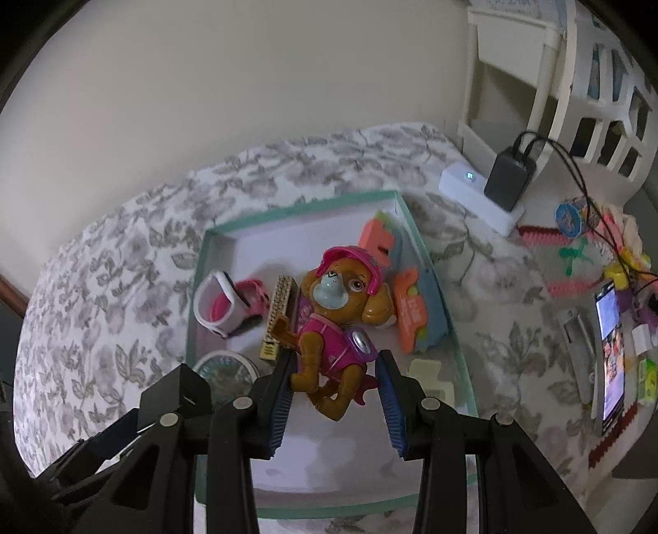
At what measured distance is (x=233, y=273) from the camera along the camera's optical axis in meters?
0.268

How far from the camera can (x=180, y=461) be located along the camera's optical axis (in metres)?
0.051

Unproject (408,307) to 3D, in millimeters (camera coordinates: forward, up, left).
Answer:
(201, -14, -62)

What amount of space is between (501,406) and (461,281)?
0.424 feet

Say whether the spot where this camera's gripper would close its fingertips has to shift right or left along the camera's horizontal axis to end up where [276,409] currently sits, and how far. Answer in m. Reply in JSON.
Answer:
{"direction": "left", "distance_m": 0.021}

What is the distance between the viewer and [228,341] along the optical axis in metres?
0.229

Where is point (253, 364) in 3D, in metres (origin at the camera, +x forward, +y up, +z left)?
(0.191, -0.060, 0.065)

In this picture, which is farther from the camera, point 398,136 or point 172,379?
point 398,136

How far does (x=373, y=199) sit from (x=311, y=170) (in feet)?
0.427

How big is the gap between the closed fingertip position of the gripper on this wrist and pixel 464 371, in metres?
0.110

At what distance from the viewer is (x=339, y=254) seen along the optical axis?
119 mm

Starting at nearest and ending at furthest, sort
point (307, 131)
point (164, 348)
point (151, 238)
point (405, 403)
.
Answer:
point (405, 403) → point (164, 348) → point (151, 238) → point (307, 131)

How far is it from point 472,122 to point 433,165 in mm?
247

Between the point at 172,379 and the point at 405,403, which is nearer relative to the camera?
the point at 405,403

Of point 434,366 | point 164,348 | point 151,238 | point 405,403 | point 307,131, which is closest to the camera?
point 405,403

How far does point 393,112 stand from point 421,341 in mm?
435

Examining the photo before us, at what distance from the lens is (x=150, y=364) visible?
0.228m

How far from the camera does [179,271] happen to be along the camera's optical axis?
0.941ft

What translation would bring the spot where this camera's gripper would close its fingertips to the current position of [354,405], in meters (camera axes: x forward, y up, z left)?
(0.061, -0.058, -0.016)

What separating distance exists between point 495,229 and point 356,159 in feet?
0.731

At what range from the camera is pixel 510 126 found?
0.398 metres

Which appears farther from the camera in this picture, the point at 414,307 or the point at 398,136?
the point at 398,136

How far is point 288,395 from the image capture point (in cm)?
9.6

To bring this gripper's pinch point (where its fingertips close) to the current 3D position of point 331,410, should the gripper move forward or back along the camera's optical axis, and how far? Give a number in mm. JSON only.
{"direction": "back", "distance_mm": 27}

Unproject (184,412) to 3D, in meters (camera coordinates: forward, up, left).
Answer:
(0.112, -0.069, 0.084)

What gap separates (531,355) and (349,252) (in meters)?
0.214

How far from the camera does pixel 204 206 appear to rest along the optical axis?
342 mm
